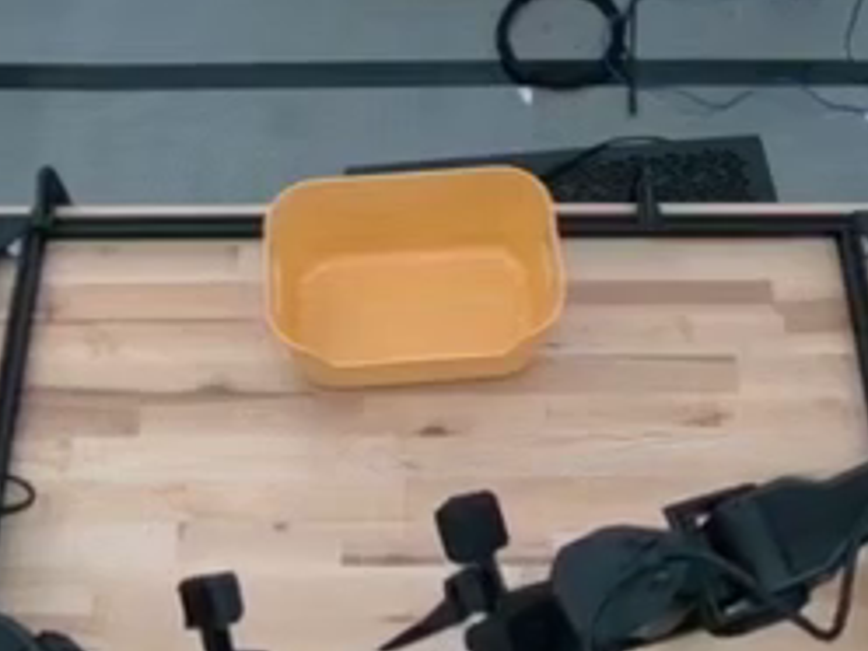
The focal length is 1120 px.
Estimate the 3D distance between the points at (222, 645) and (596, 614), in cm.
26.0
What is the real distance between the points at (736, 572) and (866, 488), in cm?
9.0
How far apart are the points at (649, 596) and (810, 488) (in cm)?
13.6
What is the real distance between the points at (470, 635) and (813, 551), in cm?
20.5
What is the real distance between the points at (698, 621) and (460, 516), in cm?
15.7
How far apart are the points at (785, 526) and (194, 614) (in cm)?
37.5
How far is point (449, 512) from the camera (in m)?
0.700
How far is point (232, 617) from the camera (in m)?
0.706
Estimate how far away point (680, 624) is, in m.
0.668
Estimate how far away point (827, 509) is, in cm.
65.4
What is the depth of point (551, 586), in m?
0.699
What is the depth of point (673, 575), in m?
0.600
